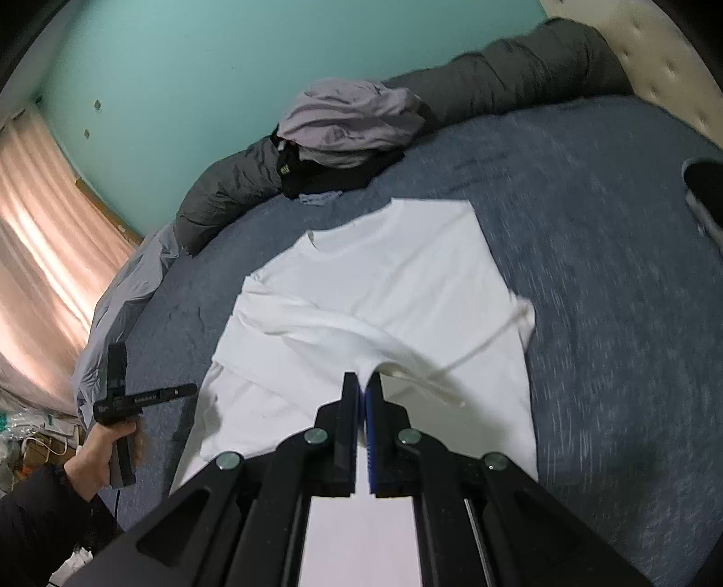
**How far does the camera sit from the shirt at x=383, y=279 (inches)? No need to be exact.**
Around 15 in.

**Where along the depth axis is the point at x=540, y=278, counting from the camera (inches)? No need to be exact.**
Somewhere near 10 in.

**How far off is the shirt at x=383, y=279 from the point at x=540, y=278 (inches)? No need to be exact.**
Looks like 8 in.

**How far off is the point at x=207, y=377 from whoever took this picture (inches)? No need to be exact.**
That's 17 in.

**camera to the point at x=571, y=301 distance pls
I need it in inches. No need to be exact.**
The depth is 9 in.

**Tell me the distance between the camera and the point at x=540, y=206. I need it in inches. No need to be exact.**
About 13 in.

